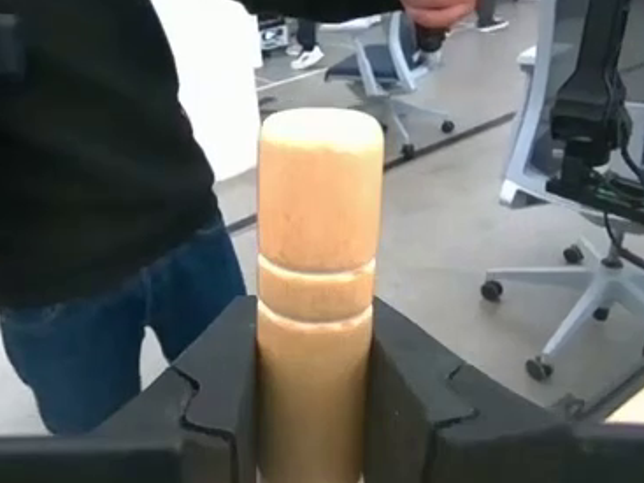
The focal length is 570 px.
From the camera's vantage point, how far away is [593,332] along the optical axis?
1789mm

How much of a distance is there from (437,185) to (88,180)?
2294mm

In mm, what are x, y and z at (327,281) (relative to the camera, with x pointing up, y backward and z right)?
(-5, -75, 0)

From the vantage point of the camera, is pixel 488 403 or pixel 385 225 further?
pixel 385 225

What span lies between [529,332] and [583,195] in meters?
1.078

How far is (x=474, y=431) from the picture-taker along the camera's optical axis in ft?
0.205

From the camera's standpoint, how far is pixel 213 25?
2587 mm

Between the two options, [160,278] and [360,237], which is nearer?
[360,237]

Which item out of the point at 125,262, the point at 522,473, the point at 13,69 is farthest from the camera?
the point at 125,262

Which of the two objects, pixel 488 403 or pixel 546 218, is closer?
pixel 488 403

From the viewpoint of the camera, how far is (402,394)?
75 mm

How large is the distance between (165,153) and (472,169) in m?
2.383

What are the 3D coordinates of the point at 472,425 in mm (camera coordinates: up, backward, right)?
(-20, -64, 16)

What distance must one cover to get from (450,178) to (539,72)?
1.292 meters

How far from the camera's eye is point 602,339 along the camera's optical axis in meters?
1.759

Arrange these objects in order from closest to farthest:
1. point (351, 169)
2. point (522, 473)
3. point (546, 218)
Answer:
point (522, 473), point (351, 169), point (546, 218)

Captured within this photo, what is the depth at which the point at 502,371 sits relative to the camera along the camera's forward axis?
1707 millimetres

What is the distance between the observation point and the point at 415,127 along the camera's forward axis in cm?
334.8

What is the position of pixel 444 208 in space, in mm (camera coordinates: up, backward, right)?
(147, -2542, 519)

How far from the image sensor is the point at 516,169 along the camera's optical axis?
159.4 centimetres

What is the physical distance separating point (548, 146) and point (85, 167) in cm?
128.6

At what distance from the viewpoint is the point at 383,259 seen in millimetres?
2242

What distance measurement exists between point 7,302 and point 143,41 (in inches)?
13.04
